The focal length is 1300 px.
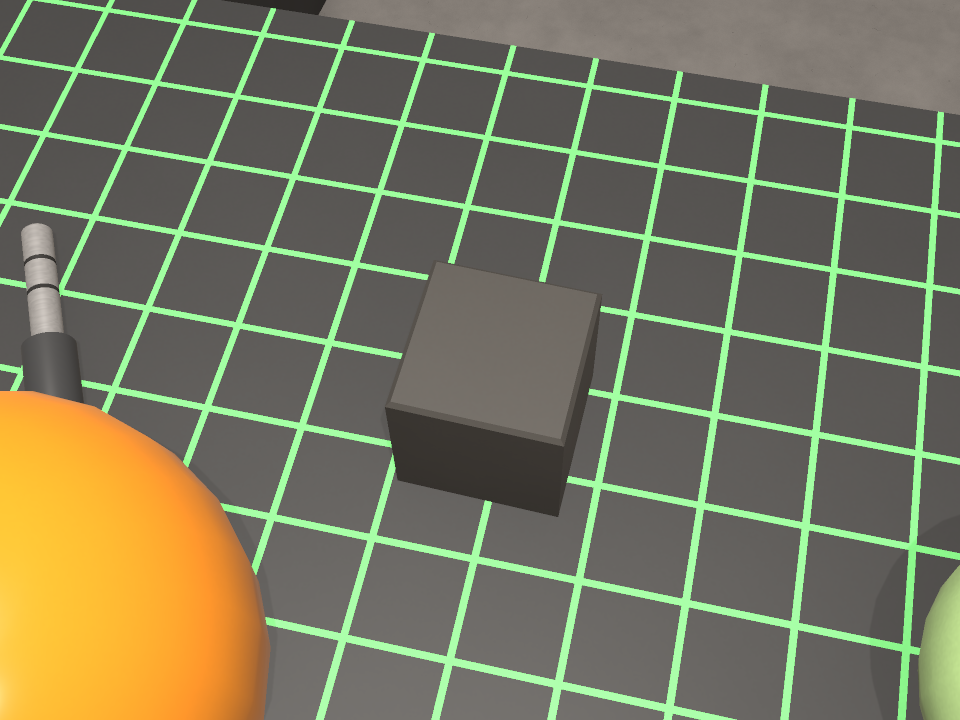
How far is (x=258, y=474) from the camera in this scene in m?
0.251

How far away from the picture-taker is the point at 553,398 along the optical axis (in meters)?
0.222

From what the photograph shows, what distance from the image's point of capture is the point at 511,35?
1.429 metres

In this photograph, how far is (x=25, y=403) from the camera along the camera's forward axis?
186 millimetres

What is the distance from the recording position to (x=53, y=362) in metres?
0.252

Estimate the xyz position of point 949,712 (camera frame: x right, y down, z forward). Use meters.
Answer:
(0.070, 0.052, 0.192)

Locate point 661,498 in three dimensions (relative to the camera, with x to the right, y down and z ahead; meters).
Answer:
(0.035, 0.026, 0.247)

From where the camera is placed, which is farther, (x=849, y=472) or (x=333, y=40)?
(x=333, y=40)

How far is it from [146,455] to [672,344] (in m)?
0.117

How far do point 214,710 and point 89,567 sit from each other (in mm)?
27

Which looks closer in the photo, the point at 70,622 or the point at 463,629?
the point at 70,622

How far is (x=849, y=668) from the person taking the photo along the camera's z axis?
0.754 ft

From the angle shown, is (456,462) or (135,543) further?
(456,462)

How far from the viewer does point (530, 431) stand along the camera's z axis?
0.719 feet

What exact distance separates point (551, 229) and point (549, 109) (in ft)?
0.110

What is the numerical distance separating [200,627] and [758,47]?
4.391 ft

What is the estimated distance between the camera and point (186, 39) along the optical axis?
12.16 inches
